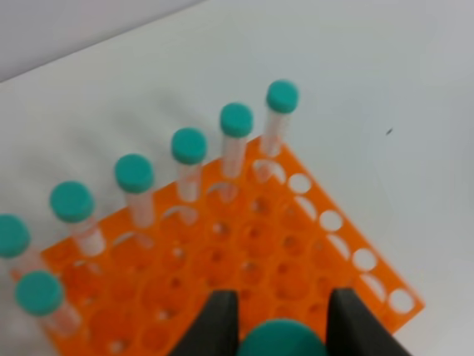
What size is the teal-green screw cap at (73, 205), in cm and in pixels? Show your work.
Actual span ≈ 2.3 cm
Endpoints: (62, 183), (81, 220)
Apparent span = √((81 − 62)² + (220 − 183)²) = 42 px
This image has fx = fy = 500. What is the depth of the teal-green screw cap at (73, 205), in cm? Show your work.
Depth = focal length × actual span ÷ apparent span = 500 × 2.3 ÷ 42 = 27.4 cm
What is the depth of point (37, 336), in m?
0.290
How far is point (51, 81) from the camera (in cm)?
43.6
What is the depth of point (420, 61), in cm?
52.9
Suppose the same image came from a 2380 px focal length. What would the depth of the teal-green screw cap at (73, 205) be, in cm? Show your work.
Depth = focal length × actual span ÷ apparent span = 2380 × 2.3 ÷ 42 = 130.3 cm
